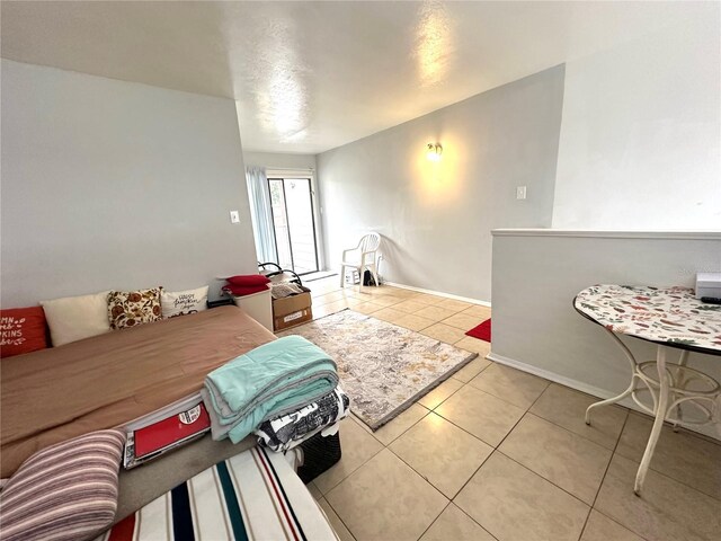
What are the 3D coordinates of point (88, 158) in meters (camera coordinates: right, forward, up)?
(-2.01, 2.07, 0.83)

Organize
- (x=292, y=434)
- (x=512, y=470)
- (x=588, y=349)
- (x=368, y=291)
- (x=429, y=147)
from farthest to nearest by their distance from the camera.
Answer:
1. (x=368, y=291)
2. (x=429, y=147)
3. (x=588, y=349)
4. (x=512, y=470)
5. (x=292, y=434)

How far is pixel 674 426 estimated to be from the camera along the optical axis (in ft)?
4.93

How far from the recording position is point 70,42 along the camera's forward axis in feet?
5.52

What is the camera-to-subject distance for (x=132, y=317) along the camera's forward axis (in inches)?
84.4

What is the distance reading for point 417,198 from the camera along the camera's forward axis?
12.7 ft

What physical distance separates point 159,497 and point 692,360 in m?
2.41

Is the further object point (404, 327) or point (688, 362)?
point (404, 327)

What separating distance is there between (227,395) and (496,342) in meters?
1.98

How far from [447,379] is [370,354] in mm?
689

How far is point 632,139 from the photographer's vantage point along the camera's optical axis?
2230 millimetres

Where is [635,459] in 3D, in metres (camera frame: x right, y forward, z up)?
(1.32, 1.34, -0.90)

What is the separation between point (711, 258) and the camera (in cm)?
134

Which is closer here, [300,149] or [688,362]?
[688,362]

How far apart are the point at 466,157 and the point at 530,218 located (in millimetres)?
997

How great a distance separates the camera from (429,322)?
10.0 ft

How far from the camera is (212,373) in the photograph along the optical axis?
1185 millimetres

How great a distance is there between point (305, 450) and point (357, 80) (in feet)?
9.07

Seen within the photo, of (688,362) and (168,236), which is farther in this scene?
(168,236)

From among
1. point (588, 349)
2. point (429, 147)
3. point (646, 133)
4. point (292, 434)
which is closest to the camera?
point (292, 434)

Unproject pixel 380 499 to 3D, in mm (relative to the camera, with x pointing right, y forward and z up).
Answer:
(88, 1249, -1022)

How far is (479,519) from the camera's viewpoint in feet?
3.78

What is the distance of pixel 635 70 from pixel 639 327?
90.1 inches
